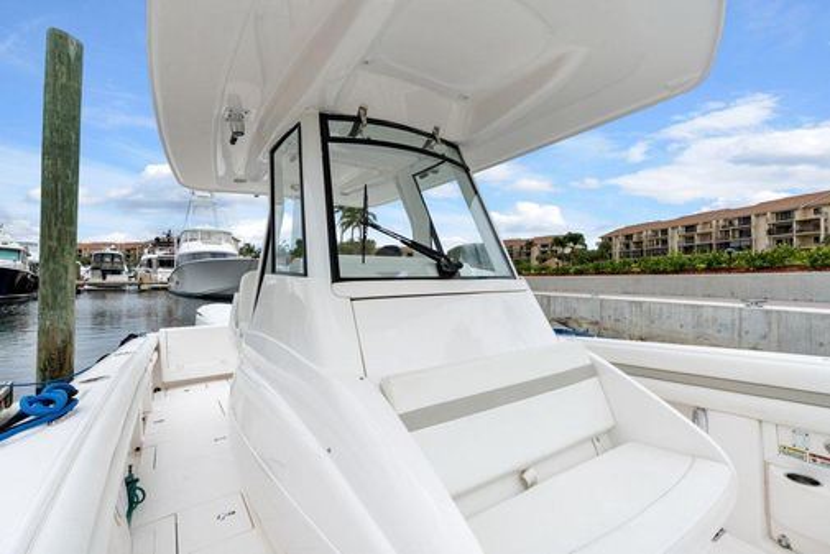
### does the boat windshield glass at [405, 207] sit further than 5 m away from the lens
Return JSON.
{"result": false}

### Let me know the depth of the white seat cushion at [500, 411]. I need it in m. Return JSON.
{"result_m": 2.19}

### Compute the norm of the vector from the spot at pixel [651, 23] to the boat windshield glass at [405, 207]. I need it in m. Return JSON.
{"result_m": 1.53}

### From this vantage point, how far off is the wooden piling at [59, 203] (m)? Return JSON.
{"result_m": 3.72}

